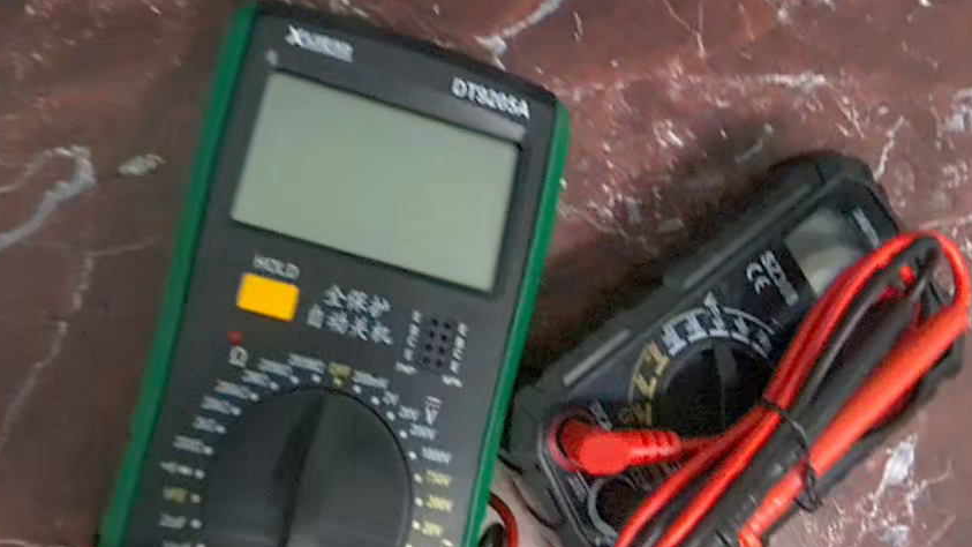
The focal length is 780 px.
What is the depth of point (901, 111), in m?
0.238
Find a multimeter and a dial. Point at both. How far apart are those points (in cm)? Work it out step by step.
Multimeter: pixel (359, 256), depth ≈ 18.0 cm
Dial: pixel (313, 467), depth ≈ 16.5 cm
Offset across the image ≈ 4.2 cm
Depth offset = 18.0 − 16.5 = 1.5 cm
Total distance = √(offset across the image² + depth offset²) = √(4.2² + 1.5²) = 4.5 cm
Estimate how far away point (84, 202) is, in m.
0.197
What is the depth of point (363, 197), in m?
0.182
